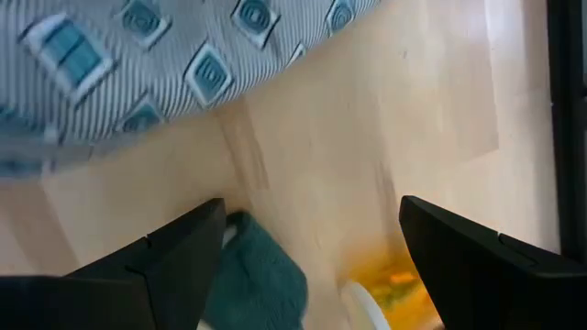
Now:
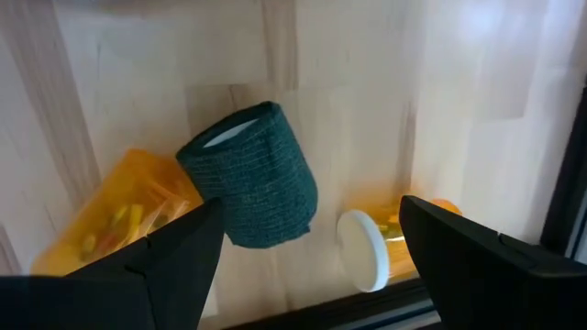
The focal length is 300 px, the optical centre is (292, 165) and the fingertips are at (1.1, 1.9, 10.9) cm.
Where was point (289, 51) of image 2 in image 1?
[253, 156]
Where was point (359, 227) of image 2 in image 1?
[359, 305]
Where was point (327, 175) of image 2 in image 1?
[318, 252]
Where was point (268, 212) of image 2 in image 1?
[259, 326]
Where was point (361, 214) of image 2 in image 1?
[359, 287]
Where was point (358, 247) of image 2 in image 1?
[362, 324]
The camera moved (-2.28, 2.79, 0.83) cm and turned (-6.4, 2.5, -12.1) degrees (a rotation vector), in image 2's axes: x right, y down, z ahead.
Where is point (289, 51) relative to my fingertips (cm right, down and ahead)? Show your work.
Match in image 1: (253, 156)
Lens distortion: small
Without the rotation = (253, 156) rotated by (6.4, -2.5, 12.1) degrees = (246, 113)
Shift in y = 113 - 51 = 62 px
Pixels from centre = 113 - 165 = -52 px
Depth = (focal length · move down - pixels from centre · move ahead) / shift = (300 · 2.79 - (-52) · 0.83) / 62 = (837 - (-43.16)) / 62 = 880.16 / 62 = 14.2 cm
Right of the camera = (x - centre x) · depth / focal length = (289 - 292) · 14.2 / 300 = -0.1 cm
Down from the camera = (y - centre y) · depth / focal length = (51 - 165) · 14.2 / 300 = -5.4 cm
From the fingertips = (right, down, depth) - fingertips = (-0.1, -5.4, 14.2) - (1.1, 1.9, 10.9) = (-1.2, -7.3, 3.3) cm
Between the fingers? no
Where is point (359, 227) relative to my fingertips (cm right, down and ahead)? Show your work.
Match in image 1: (359, 305)
Lens distortion: small
Without the rotation = (359, 305) rotated by (6.4, -2.5, 12.1) degrees = (317, 274)
Shift in y = 274 - 227 = 47 px
Pixels from centre = 274 - 165 = 109 px
Depth = (focal length · move down - pixels from centre · move ahead) / shift = (300 · 2.79 - 109 · 0.83) / 47 = (837 - 90.47) / 47 = 746.53 / 47 = 15.9 cm
Right of the camera = (x - centre x) · depth / focal length = (359 - 292) · 15.9 / 300 = 3.6 cm
Down from the camera = (y - centre y) · depth / focal length = (227 - 165) · 15.9 / 300 = 3.3 cm
From the fingertips = (right, down, depth) - fingertips = (3.6, 3.3, 15.9) - (1.1, 1.9, 10.9) = (2.5, 1.4, 5.0) cm
Between the fingers? no
